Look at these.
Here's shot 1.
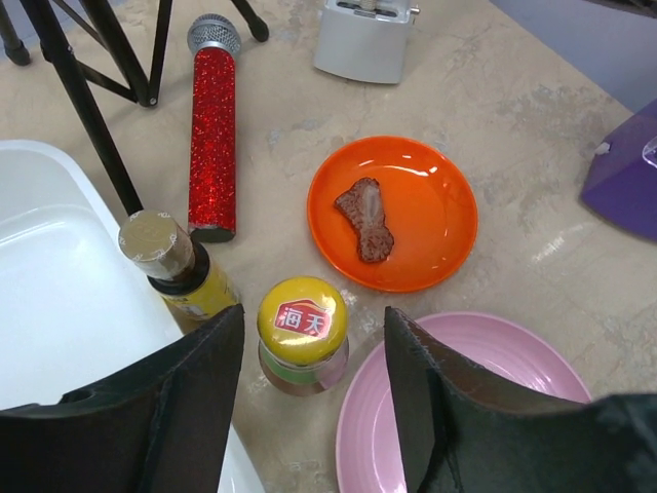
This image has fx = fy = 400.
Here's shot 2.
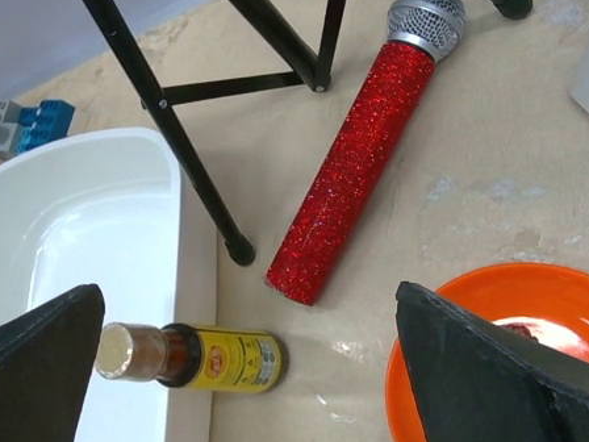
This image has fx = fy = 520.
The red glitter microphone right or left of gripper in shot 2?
Right
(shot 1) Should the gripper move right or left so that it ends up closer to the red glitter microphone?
Left
